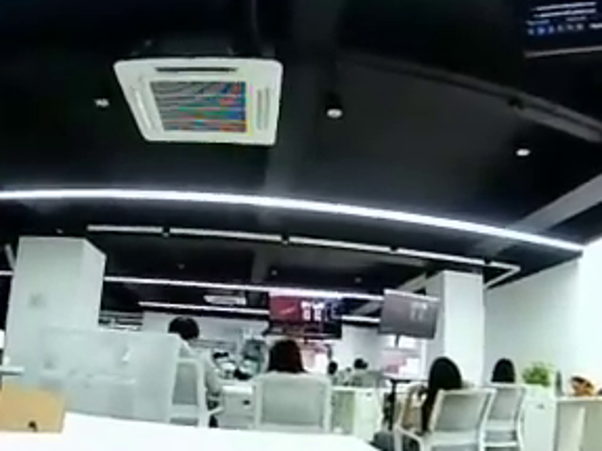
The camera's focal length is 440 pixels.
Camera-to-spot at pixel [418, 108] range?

9.4 feet

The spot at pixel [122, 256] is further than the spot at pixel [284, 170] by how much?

3.0 feet

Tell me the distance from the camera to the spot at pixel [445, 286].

16.7 feet

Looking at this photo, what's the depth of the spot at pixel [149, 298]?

14.1 feet

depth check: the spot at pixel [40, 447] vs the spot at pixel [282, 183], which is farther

the spot at pixel [282, 183]

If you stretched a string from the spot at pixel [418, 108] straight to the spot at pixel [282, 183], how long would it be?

4.6 feet

